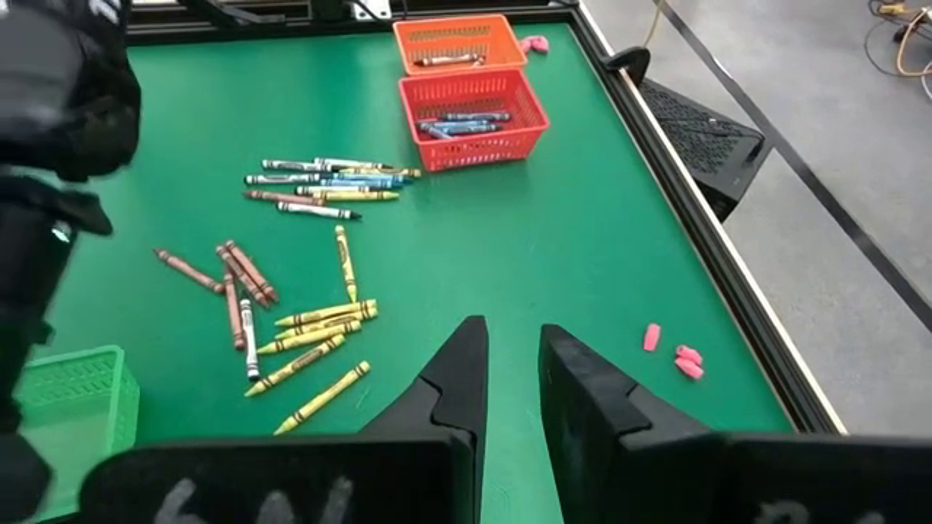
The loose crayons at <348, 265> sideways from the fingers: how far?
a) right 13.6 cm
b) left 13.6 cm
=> b
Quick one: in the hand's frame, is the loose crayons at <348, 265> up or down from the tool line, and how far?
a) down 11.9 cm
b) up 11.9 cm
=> a
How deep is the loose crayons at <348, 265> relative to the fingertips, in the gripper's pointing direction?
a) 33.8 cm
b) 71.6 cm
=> a
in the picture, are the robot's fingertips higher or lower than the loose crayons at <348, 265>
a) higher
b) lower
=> b
